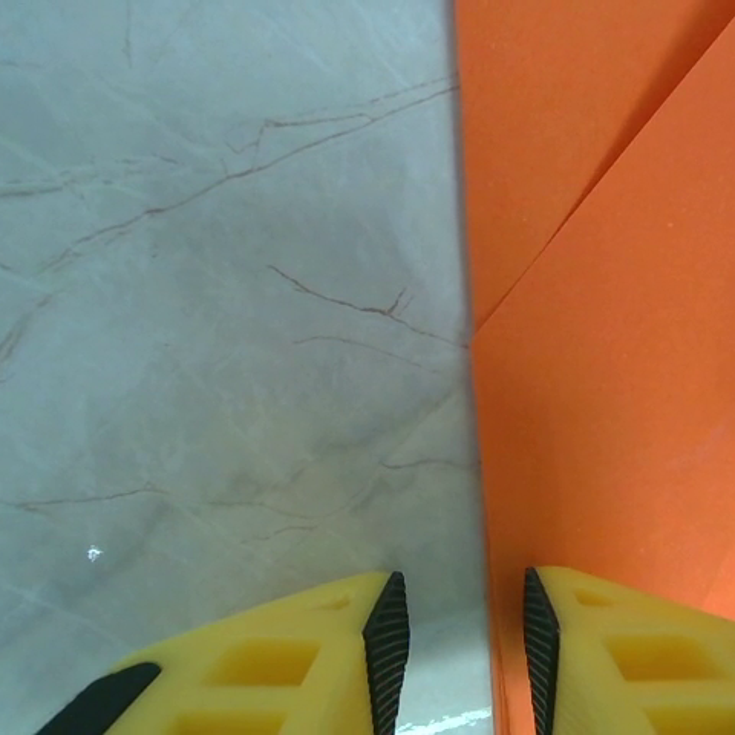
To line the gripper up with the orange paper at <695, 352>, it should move 0.037 m to the right and 0.034 m up.
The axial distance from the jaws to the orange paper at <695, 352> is 0.017 m.
